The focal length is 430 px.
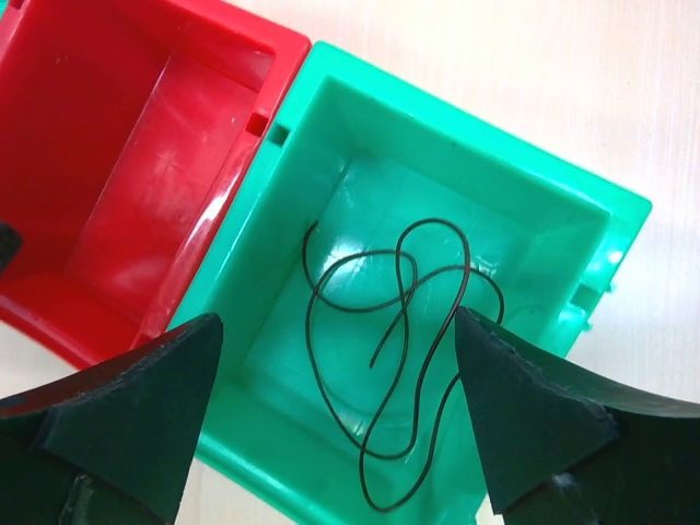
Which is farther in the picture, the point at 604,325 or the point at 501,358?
the point at 604,325

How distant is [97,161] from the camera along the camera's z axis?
23.0cm

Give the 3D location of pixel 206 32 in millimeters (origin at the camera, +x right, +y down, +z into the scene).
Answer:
(-58, -93, 170)

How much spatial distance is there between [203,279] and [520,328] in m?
0.118

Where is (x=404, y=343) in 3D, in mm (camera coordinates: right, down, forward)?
(26, 39, 216)

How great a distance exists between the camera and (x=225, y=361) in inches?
7.99

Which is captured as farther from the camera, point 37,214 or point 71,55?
point 37,214

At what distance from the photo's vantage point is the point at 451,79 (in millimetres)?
218

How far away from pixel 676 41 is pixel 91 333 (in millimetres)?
312

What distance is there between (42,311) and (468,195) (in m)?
0.212

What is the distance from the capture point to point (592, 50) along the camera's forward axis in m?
0.207

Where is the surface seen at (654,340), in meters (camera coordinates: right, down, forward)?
(0.143, 0.036, 0.202)

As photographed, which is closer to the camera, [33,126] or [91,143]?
[33,126]

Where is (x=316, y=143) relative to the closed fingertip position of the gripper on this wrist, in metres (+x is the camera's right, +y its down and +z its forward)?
(-0.009, -0.066, 0.018)

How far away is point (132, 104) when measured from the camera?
9.10 inches

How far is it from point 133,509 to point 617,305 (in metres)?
0.210

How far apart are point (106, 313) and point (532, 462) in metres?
0.223

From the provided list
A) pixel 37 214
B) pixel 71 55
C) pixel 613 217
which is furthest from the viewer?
pixel 37 214

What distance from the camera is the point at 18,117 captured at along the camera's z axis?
7.08 inches

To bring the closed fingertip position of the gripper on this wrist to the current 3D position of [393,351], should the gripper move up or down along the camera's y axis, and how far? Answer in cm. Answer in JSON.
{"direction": "down", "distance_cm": 2.4}

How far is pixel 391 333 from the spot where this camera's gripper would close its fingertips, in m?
0.074

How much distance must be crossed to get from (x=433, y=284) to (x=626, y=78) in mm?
135

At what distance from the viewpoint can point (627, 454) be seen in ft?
0.185

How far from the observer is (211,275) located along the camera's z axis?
15.1 cm

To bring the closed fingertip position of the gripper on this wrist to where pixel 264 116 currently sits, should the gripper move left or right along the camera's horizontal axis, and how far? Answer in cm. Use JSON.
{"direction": "left", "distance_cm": 2.5}

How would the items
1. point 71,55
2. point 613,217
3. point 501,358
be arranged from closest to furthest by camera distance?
point 501,358 < point 613,217 < point 71,55

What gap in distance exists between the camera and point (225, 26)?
154 millimetres
